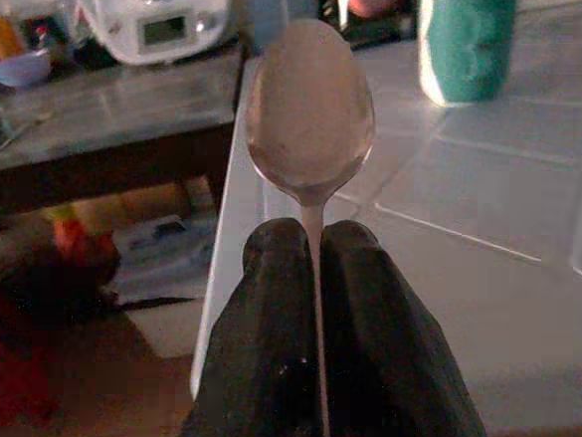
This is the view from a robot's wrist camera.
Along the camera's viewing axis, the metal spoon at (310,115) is 119 millimetres out.
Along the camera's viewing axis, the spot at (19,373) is 919 millimetres out.
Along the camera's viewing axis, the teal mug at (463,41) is 320 millimetres out.
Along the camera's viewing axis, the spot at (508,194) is 229 millimetres out.
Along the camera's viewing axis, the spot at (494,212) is 218 millimetres out.
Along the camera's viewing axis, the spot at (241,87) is 593 millimetres out.
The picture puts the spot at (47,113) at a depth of 696 millimetres.
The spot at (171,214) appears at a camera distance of 1072 millimetres.
